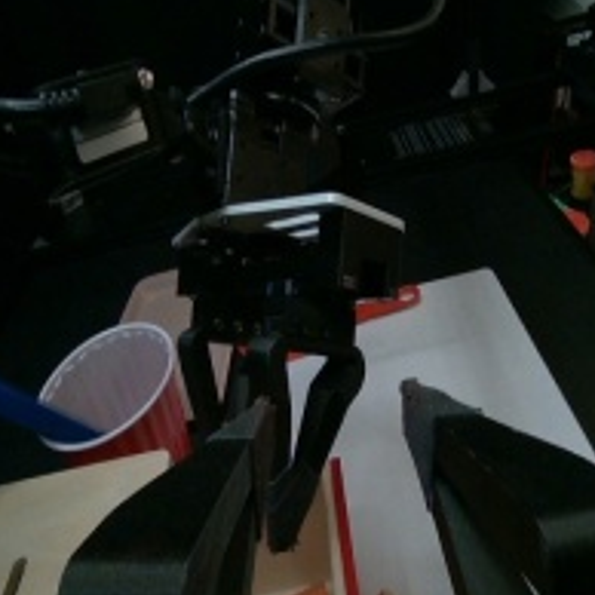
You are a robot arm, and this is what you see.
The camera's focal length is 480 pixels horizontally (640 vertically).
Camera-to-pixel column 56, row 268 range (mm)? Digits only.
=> 749
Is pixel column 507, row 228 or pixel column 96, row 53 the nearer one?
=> pixel column 507, row 228
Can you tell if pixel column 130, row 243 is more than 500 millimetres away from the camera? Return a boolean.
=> true
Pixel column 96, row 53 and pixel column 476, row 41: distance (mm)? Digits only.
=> 635
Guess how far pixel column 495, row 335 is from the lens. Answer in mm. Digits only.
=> 466
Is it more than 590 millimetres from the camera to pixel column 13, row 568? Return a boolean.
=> false
